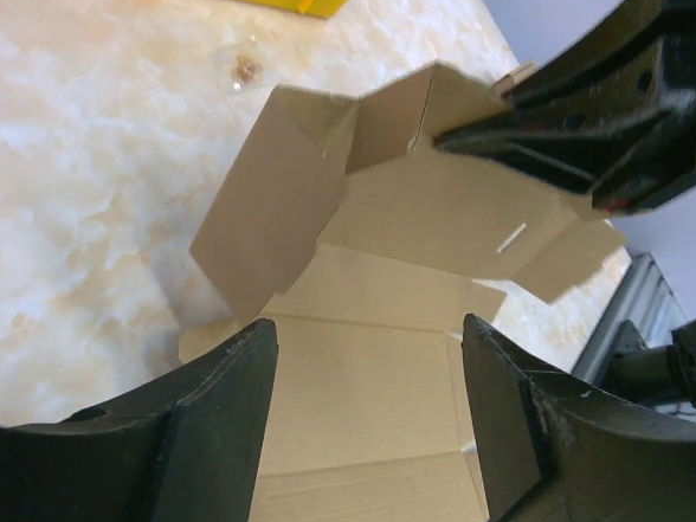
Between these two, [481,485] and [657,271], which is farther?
[657,271]

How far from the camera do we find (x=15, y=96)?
0.24 m

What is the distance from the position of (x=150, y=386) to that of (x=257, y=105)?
0.29 m

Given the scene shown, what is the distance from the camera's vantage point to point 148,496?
0.215ft

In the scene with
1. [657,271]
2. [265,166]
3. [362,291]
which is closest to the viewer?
[265,166]

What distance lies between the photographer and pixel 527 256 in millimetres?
376

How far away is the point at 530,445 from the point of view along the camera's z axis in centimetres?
8.2

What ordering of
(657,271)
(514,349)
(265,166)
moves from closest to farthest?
(514,349)
(265,166)
(657,271)

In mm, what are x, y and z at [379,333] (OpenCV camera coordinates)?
(23, 52, 334)

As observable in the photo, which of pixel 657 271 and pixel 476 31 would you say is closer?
pixel 476 31

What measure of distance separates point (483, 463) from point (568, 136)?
13.1 cm

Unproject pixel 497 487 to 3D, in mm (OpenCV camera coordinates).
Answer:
(35, 53, 105)

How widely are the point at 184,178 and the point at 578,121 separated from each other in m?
0.22

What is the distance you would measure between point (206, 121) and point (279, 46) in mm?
114

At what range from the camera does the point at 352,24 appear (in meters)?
0.45

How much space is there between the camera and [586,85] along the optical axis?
0.18 meters

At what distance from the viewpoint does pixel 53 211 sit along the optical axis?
23.6cm

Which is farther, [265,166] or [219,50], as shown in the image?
[219,50]

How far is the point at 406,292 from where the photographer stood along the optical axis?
34.7cm

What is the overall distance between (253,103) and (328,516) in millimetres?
280

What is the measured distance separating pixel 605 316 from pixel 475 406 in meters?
0.53

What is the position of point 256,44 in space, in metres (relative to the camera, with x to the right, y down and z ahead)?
(-0.071, -0.169, 0.365)

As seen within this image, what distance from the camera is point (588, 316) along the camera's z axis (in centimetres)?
53.8
